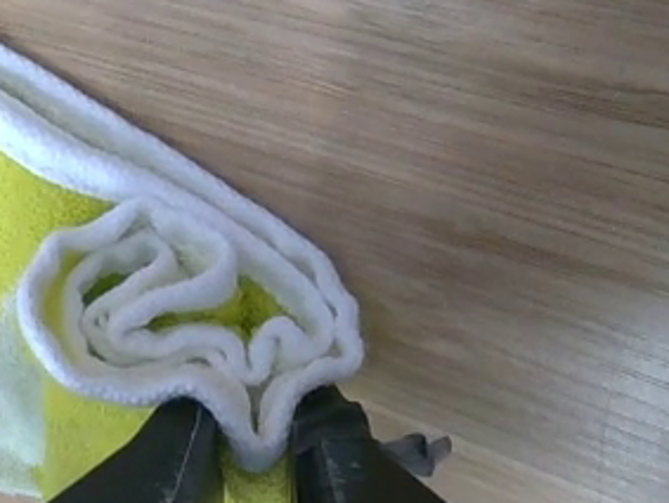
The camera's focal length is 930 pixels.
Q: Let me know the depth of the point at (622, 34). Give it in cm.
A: I'd say 9 cm.
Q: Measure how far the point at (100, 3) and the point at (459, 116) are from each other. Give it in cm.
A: Approximately 5 cm.
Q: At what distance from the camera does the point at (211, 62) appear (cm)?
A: It's about 12 cm away.
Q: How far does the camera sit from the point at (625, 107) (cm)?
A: 10 cm, roughly.
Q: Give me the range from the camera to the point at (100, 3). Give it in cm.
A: Maybe 12 cm.
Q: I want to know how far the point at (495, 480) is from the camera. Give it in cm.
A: That's 15 cm.
